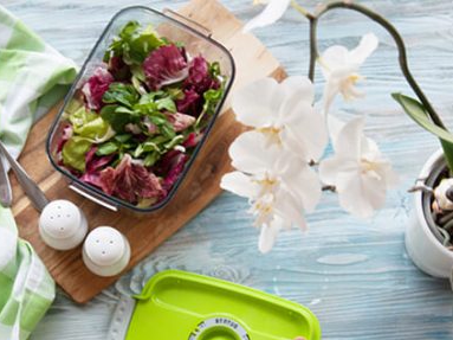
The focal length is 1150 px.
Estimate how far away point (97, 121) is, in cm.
122.6
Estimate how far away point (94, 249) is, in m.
1.208
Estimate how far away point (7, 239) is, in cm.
123.7
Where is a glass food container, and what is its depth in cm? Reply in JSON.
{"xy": [94, 61], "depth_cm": 126.0}
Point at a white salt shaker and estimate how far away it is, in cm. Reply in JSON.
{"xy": [105, 251], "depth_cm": 120.6}
